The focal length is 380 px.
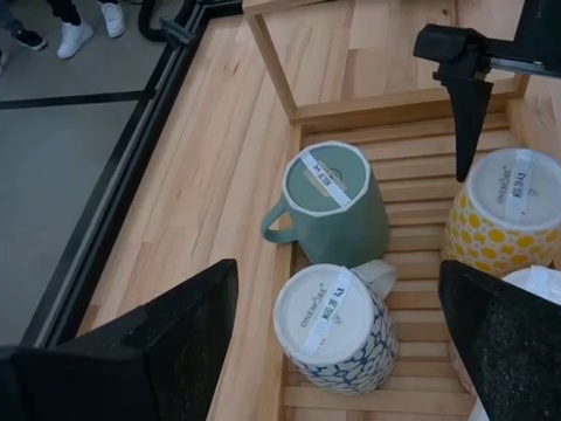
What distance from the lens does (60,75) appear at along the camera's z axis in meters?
2.482

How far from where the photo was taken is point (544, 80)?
406 millimetres

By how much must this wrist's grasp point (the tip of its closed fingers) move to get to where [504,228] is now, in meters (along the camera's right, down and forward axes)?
(0.125, -0.009, 0.123)

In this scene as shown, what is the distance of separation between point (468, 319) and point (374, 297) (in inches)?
6.38

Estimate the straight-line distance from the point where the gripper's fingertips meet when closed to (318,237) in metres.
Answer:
0.201

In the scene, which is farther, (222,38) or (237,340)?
(222,38)

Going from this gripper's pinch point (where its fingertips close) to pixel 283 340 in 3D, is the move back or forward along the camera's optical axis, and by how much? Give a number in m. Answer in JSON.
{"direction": "forward", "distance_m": 0.132}

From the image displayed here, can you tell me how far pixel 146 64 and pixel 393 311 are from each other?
2.298 metres

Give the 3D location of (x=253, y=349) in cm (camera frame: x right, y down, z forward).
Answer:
(-2.4, 12.7, 34.8)

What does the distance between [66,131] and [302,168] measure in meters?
2.223

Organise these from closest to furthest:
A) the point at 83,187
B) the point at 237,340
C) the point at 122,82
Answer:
1. the point at 237,340
2. the point at 83,187
3. the point at 122,82

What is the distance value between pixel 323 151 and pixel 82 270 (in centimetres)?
30.3

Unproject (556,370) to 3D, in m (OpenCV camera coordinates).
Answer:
(0.047, 0.027, 0.060)

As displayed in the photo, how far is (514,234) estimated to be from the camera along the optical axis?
0.230 metres

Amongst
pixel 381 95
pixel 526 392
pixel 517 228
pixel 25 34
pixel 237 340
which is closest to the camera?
pixel 526 392

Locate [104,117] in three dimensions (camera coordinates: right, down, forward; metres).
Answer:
(-0.938, -0.498, 2.112)

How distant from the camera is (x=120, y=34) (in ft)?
8.204

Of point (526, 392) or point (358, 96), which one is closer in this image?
point (526, 392)

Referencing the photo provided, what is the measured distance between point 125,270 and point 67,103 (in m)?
2.248

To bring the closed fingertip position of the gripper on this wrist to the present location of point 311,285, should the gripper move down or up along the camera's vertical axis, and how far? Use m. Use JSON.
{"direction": "down", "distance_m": 0.030}

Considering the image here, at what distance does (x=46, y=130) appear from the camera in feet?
7.282

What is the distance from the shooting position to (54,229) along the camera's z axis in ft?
5.884

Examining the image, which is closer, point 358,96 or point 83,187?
point 358,96

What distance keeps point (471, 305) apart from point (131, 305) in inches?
15.35

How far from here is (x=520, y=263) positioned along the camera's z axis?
0.795 ft

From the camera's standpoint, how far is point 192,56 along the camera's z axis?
0.621m

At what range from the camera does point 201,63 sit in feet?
1.983
